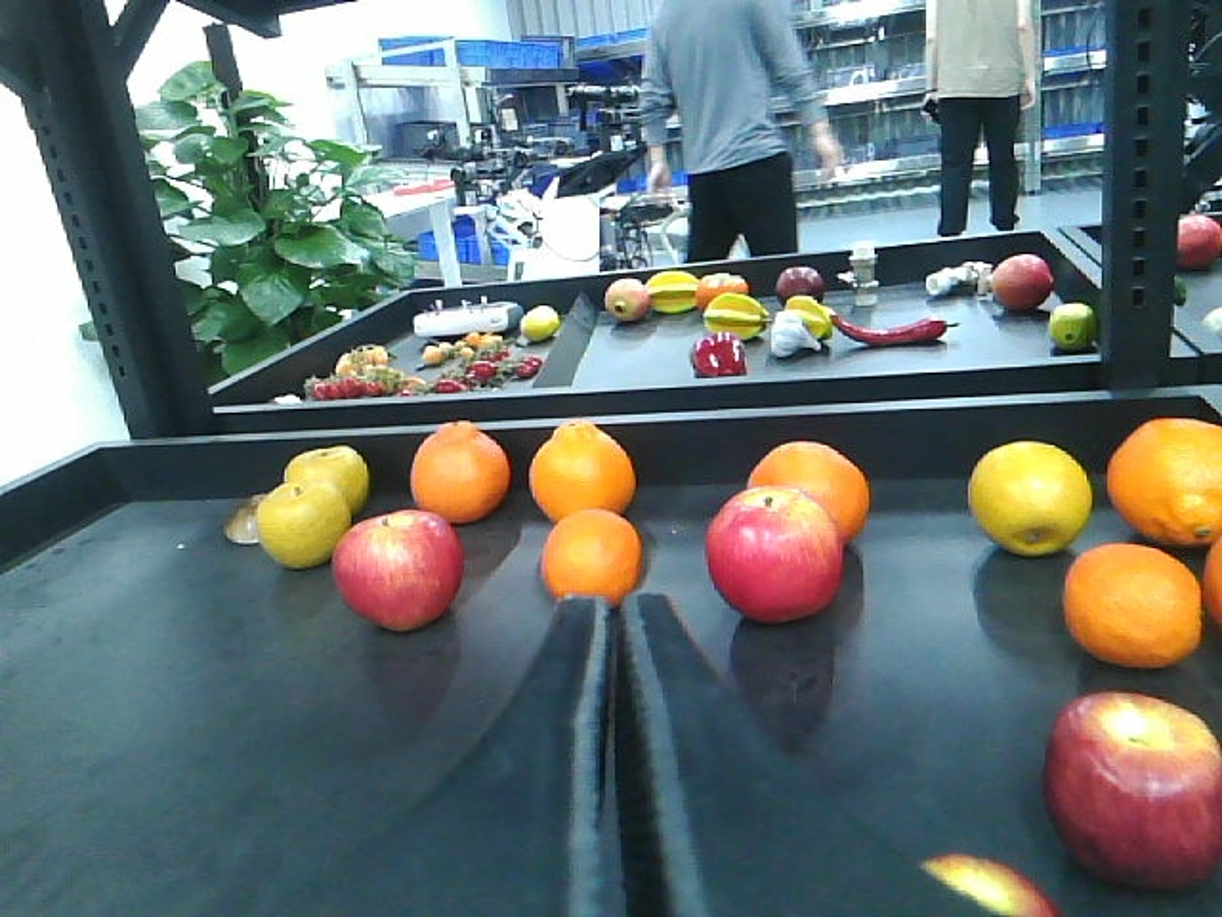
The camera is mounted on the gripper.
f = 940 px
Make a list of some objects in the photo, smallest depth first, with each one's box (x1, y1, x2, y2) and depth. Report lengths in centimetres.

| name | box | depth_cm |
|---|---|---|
| red apple | [1043, 692, 1222, 890] | 39.7 |
| orange fruit | [1064, 543, 1203, 669] | 54.2 |
| orange fruit | [1201, 539, 1222, 627] | 57.6 |
| red apple | [706, 487, 842, 623] | 62.9 |
| orange fruit | [1106, 418, 1222, 546] | 66.5 |
| orange fruit | [540, 508, 643, 606] | 69.0 |
| red apple | [332, 510, 464, 630] | 69.4 |
| orange fruit | [747, 441, 871, 543] | 73.1 |
| orange fruit | [529, 420, 636, 522] | 82.9 |
| orange fruit | [411, 420, 512, 523] | 88.2 |
| red chili pepper | [831, 315, 955, 346] | 125.8 |
| red apple | [991, 254, 1054, 311] | 130.9 |
| red apple | [1176, 214, 1222, 269] | 138.6 |
| red apple | [775, 266, 827, 302] | 148.7 |
| red apple | [603, 277, 651, 321] | 158.6 |
| green leafy plant | [136, 61, 414, 382] | 240.6 |

